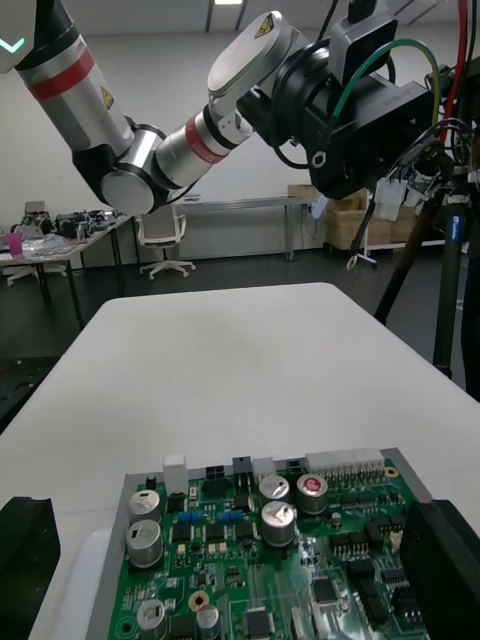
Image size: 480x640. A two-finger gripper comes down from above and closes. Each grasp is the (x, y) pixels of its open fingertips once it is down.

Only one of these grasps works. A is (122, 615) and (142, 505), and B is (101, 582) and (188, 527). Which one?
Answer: B

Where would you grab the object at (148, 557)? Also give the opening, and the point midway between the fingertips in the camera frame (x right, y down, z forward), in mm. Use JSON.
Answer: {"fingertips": [[102, 547], [191, 554]], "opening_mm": 50, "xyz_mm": [-47, 123, 208]}

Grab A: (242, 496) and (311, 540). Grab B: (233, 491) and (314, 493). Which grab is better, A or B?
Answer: A

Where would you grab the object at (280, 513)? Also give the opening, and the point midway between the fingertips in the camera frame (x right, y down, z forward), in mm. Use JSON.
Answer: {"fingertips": [[267, 470], [281, 576]], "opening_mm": 73, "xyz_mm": [23, 112, 224]}

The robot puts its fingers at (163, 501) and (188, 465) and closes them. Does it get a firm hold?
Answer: Yes

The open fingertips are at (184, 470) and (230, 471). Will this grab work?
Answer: No

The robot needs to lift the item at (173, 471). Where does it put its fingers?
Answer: [[171, 505], [192, 464]]

